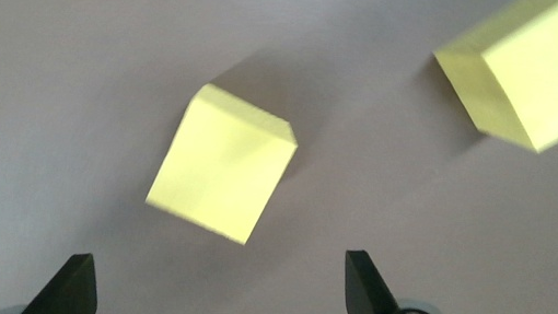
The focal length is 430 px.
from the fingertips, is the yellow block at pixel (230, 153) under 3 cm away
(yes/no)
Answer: No
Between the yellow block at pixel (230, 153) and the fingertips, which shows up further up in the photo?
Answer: The yellow block at pixel (230, 153)
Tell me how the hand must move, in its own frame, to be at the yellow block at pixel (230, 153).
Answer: 0.2 cm right, 2.8 cm up and 6.1 cm forward
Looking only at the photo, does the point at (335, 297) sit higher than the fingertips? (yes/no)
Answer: No
